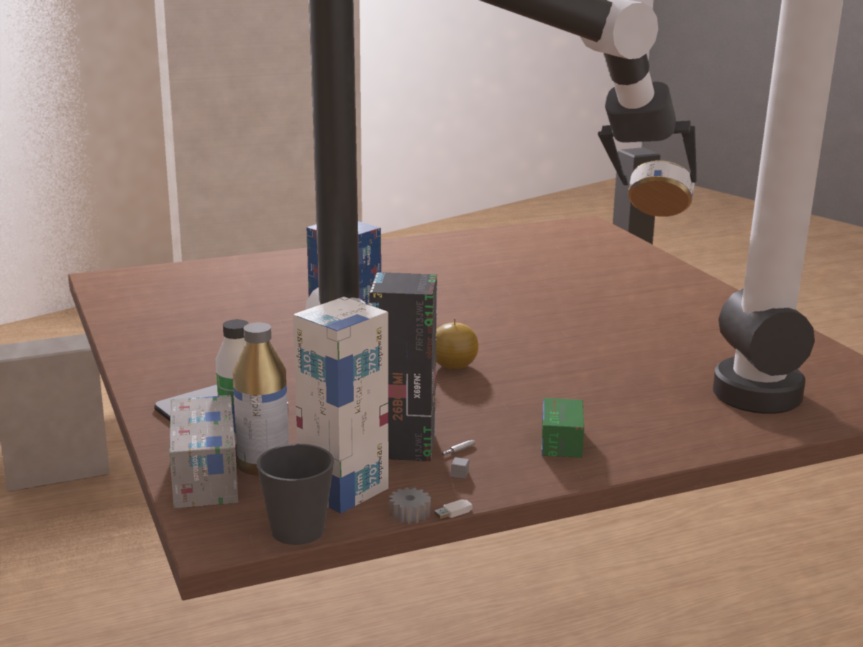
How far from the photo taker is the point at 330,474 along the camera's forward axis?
116.8cm

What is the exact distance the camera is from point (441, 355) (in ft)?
5.14

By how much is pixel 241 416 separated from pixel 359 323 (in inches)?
8.06

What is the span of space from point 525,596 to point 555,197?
2933 mm

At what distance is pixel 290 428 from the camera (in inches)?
55.97

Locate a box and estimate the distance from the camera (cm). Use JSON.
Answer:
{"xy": [344, 395], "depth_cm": 119.2}

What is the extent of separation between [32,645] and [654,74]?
3.93 m

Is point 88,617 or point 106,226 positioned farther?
point 106,226

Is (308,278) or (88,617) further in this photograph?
(88,617)

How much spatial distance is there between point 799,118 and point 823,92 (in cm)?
4.1

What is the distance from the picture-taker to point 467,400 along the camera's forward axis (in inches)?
59.15

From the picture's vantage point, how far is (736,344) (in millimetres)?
1488

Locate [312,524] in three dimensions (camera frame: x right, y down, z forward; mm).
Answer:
(-120, 203, 1174)

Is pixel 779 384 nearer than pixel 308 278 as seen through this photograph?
Yes

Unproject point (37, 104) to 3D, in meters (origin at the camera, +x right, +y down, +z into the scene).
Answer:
(-1.154, -0.642, 3.400)

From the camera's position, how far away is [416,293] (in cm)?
127.4

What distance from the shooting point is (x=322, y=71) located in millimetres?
1266

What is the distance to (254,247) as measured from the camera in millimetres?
2886
